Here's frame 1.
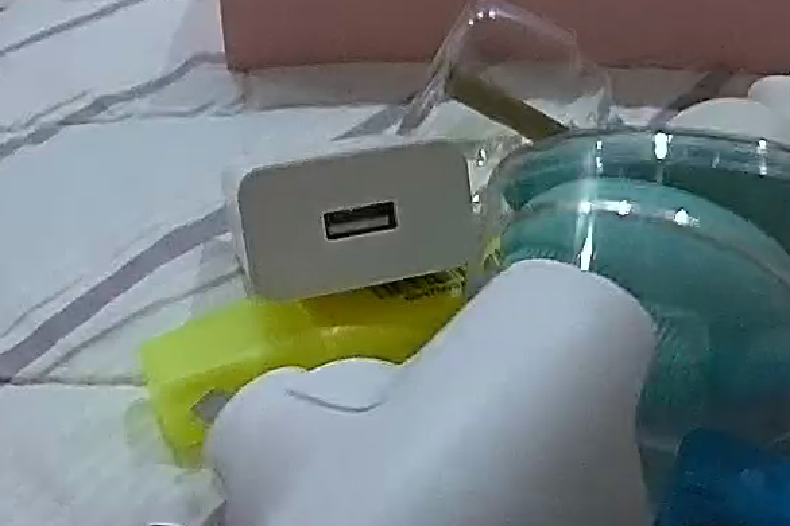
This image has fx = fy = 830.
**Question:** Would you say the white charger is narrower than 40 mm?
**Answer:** yes

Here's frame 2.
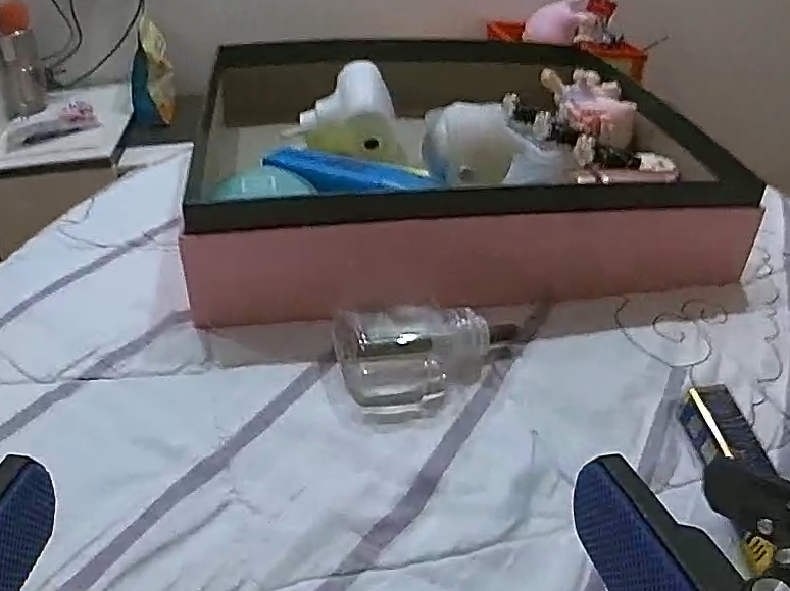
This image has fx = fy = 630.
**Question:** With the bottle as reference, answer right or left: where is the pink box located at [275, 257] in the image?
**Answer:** left

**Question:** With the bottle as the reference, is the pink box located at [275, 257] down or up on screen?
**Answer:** up

